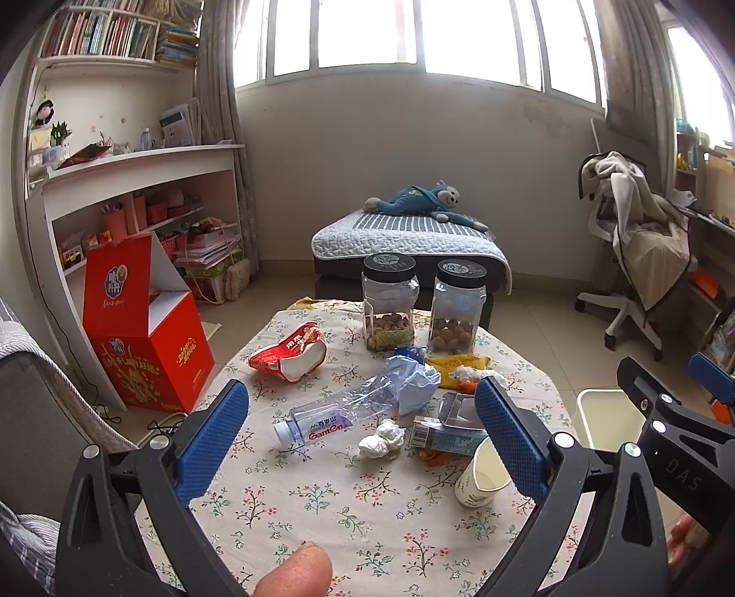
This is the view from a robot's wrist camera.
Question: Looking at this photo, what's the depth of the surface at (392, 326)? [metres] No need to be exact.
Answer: 0.51

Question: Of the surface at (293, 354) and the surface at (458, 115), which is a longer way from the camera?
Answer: surface at (458, 115)

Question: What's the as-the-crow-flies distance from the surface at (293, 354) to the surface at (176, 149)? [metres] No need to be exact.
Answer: 0.84

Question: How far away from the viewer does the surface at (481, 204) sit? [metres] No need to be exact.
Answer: 1.20

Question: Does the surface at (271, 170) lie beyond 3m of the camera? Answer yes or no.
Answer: No.

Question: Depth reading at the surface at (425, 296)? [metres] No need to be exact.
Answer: 0.80

